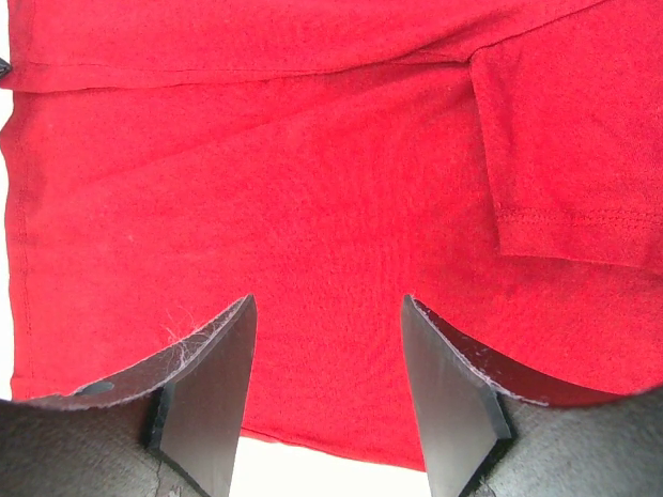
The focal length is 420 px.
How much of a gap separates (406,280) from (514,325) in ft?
0.200

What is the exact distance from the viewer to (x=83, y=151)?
0.329 metres

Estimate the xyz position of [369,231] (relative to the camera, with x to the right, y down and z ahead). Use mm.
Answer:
(22, -10, 243)

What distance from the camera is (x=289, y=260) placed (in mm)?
262

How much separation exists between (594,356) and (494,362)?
0.153 metres

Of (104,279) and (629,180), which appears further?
(104,279)

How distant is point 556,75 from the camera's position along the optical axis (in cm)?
20.3

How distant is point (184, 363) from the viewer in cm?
8.8

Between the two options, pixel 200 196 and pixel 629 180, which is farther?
pixel 200 196

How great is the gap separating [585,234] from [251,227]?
0.617 ft

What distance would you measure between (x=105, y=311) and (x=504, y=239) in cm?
29.5

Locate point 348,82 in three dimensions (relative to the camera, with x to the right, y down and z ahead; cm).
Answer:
(1.0, -9.7, 24.4)

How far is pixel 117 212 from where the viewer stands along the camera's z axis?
0.315 meters

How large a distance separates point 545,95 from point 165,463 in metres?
0.220

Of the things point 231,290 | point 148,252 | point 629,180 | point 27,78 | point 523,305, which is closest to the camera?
point 629,180

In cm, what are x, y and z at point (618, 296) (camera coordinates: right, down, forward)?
(13.8, 2.3, 19.8)

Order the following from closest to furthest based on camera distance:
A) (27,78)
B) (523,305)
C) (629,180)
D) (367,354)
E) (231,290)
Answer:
(629,180)
(523,305)
(367,354)
(231,290)
(27,78)

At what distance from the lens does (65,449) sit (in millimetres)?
50

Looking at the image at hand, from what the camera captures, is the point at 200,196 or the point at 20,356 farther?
the point at 20,356

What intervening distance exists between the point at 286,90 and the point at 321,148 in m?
0.045

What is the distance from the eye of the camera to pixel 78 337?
0.339 m

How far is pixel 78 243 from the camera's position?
1.102 ft

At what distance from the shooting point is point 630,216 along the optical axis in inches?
7.32
